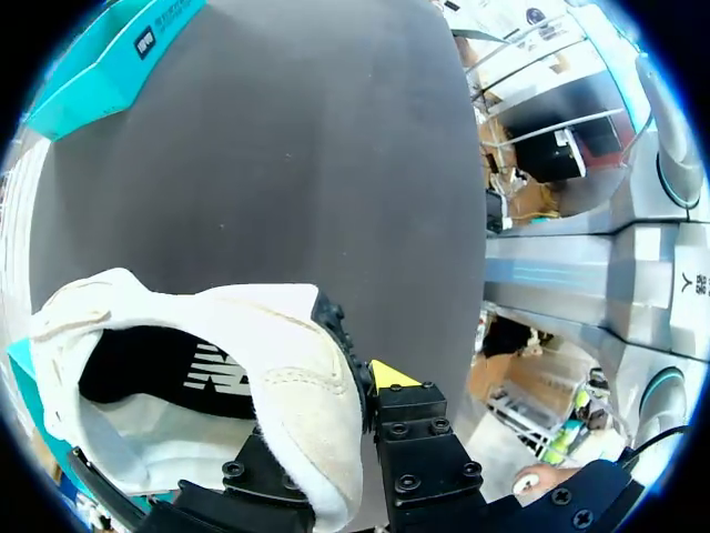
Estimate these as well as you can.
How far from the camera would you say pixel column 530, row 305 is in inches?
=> 21.5 in
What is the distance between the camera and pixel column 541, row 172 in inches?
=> 56.5 in
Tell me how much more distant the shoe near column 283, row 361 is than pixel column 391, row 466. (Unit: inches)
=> 0.8 in
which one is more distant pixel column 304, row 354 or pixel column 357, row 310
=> pixel column 357, row 310
